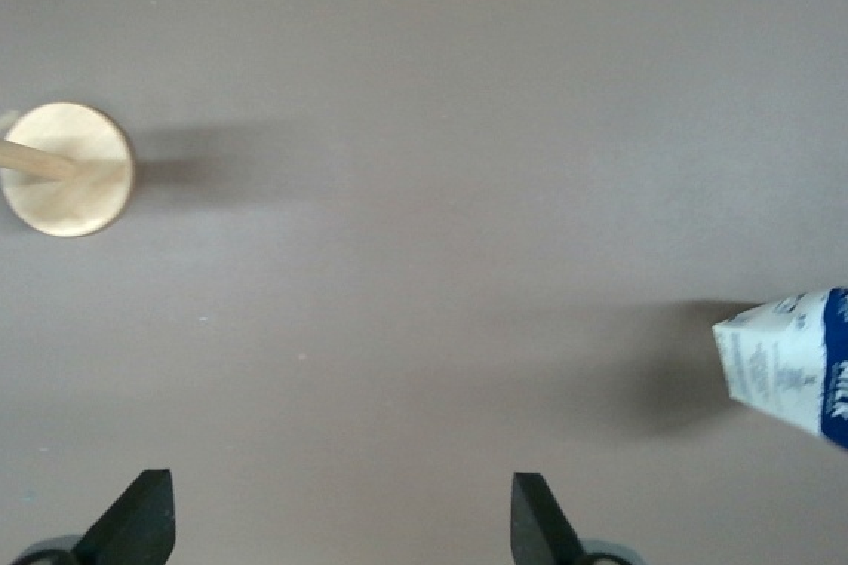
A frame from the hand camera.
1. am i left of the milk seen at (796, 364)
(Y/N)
Y.
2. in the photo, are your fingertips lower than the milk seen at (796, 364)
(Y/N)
Y.
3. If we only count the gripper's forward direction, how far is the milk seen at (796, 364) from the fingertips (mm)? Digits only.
280
